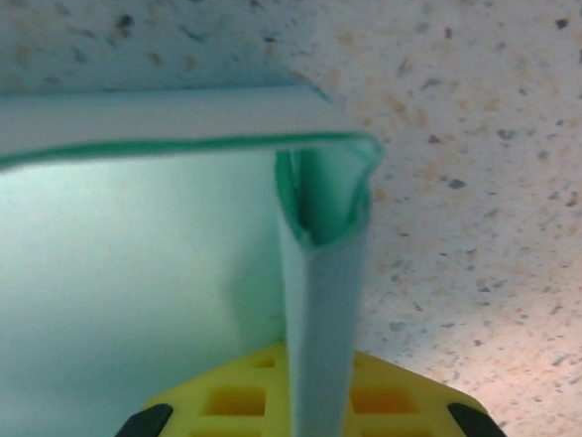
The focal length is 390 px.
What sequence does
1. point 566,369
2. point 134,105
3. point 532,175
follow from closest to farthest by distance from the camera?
point 134,105, point 532,175, point 566,369

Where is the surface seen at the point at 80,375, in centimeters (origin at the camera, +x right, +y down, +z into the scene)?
(-4.5, 3.4, 8.4)

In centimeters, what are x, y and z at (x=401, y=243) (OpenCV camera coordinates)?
(2.4, 0.5, 8.3)

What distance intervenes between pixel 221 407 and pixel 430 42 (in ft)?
0.236

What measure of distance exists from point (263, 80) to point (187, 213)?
0.082 feet

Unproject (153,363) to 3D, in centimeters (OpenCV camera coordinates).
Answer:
(-3.0, 3.1, 8.4)

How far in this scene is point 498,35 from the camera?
0.209ft

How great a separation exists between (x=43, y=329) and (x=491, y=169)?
9.4cm

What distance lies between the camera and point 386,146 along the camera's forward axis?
0.233 ft

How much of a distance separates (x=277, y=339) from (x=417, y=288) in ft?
0.114

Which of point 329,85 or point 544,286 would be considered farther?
point 544,286

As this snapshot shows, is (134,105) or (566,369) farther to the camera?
(566,369)

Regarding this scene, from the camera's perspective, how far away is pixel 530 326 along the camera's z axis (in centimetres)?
10.5

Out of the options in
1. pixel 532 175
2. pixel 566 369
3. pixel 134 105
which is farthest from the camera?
pixel 566 369

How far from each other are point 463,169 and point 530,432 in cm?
11.8

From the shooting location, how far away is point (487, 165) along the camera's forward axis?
76 mm

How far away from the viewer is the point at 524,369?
11.6 cm

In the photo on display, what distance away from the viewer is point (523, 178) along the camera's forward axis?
79 millimetres

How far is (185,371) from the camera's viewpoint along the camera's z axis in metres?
0.087

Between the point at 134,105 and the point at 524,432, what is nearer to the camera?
the point at 134,105

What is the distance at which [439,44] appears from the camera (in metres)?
0.063

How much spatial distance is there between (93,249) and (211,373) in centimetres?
3.1

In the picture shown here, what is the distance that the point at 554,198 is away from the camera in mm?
83
